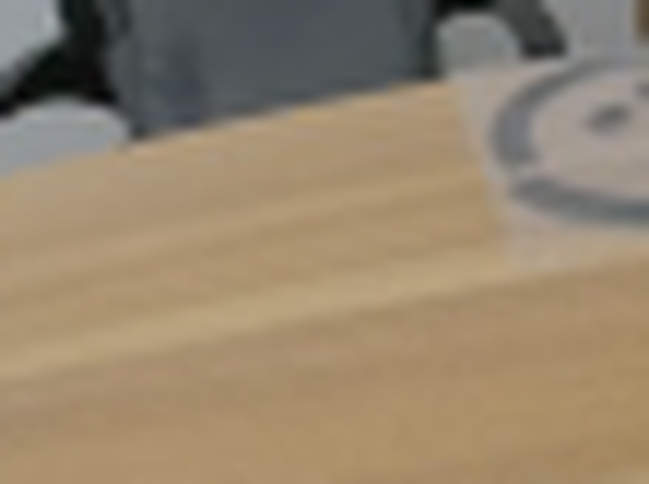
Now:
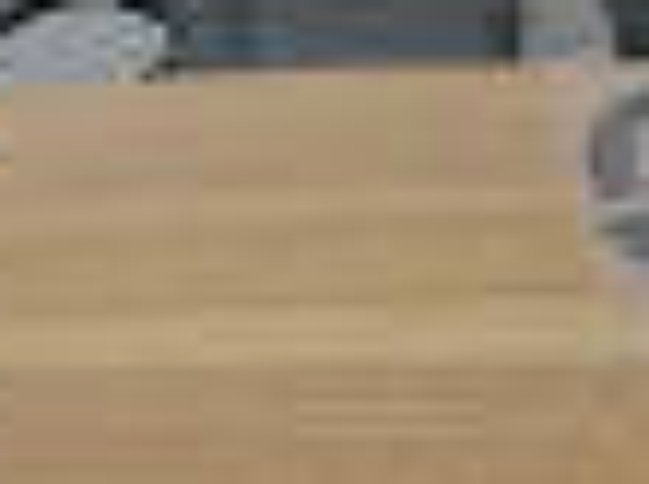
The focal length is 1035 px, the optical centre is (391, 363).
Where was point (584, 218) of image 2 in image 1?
[494, 186]
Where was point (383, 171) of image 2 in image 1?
[334, 180]
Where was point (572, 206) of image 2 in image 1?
[484, 179]
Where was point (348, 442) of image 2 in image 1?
[339, 366]
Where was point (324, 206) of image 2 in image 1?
[292, 213]
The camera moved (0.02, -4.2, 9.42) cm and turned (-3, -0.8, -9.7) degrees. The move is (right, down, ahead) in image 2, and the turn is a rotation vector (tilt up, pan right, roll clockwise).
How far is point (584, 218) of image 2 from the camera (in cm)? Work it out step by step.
Match in image 1: (494, 186)
Lens distortion: small
With the camera's turn undone = (494, 186) rotated by (3, 0.8, 9.7) degrees = (543, 151)
Disparity in y = 151 − 218 = -67 px
Pixels from centre = 151 − 363 = -212 px
Depth = (focal length × move down − pixels from centre × move ahead) ÷ disparity = (1035 × (-4.2) − (-212) × 9.42) ÷ (-67) = (-4347 − (-1997.04)) ÷ (-67) = -2349.96 ÷ (-67) = 35.1 cm
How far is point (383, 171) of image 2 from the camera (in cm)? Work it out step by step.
Match in image 1: (334, 180)
Lens distortion: small
With the camera's turn undone = (334, 180) rotated by (3, 0.8, 9.7) degrees = (384, 118)
Disparity in y = 118 − 171 = -53 px
Pixels from centre = 118 − 363 = -245 px
Depth = (focal length × move down − pixels from centre × move ahead) ÷ disparity = (1035 × (-4.2) − (-245) × 9.42) ÷ (-53) = (-4347 − (-2307.9)) ÷ (-53) = -2039.1 ÷ (-53) = 38.5 cm
